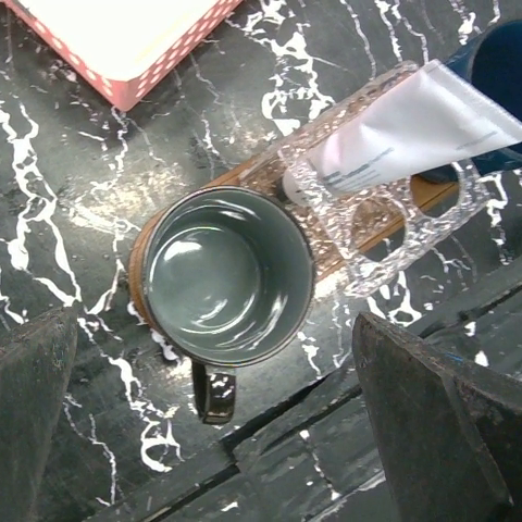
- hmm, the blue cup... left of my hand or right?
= right
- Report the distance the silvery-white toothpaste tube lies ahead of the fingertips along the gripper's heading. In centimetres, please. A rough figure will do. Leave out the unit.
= 8
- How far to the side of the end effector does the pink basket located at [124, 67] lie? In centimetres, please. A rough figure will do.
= left: 5
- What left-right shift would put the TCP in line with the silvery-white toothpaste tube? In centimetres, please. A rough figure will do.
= right: 8
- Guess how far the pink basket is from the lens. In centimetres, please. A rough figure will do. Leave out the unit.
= 26
